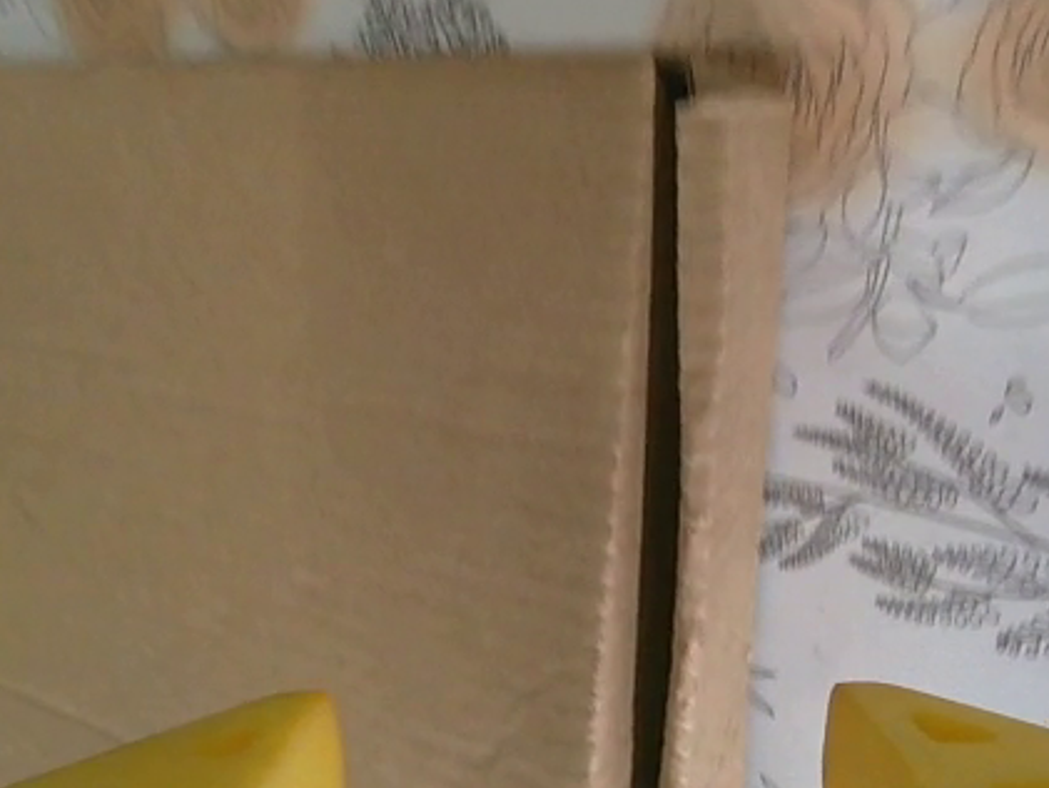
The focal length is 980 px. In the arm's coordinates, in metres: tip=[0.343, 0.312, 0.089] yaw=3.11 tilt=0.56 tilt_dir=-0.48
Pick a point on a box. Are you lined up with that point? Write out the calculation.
Box: at (242, 415)
Spot straight below the gripper: (725, 587)
Gap right in the image ~ -0.072 m
Gap up in the image ~ 0.017 m
Image right, in the arm's axes = (cos(yaw), sin(yaw)) = (cos(3.11), sin(3.11)) = (-1.000, 0.032)
Image up, in the arm's axes = (-sin(yaw), cos(yaw)) = (-0.032, -1.000)
Move = gap right * image right + gap up * image up = -0.072 * (-1.000, 0.032) + 0.017 * (-0.032, -1.000) = (0.071, -0.019) m
Target = tip + move = (0.343, 0.312) + (0.071, -0.019) = (0.414, 0.293) m
Length of the move = sqrt(0.071**2 + (-0.019)**2) = 0.073 m
Lined up (within 0.02 m)? 0.073 >= 0.02, so no
